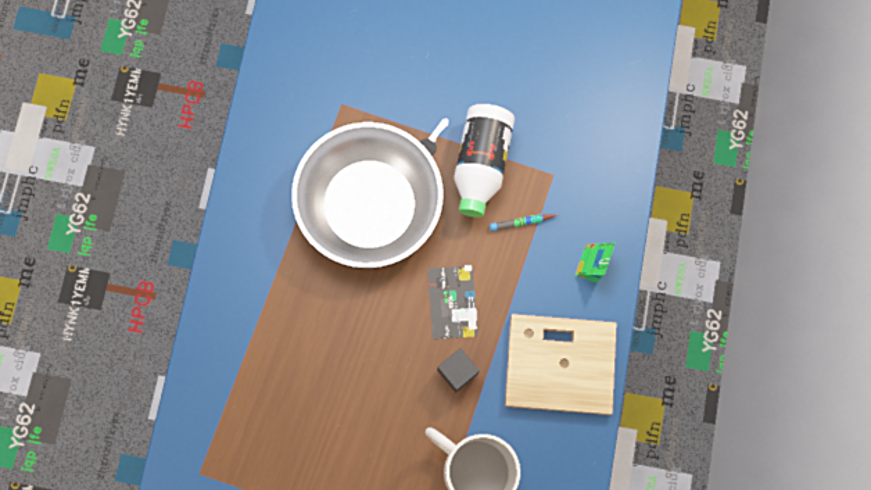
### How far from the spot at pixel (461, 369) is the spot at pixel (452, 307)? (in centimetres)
8.8

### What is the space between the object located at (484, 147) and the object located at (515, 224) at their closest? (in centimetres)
1.8

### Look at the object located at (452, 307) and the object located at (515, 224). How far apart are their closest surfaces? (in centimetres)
4.9

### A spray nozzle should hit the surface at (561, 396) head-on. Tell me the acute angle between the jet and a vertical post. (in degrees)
0

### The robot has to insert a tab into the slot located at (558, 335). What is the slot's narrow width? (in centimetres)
1.4

